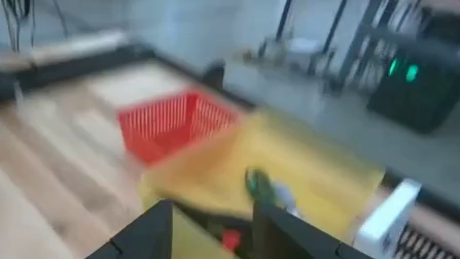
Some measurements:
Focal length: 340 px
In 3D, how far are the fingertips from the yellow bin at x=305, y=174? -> ~41.1 centimetres
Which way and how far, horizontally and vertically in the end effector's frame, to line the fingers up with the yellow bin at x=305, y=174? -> right: 16.6 centimetres; down: 14.2 centimetres
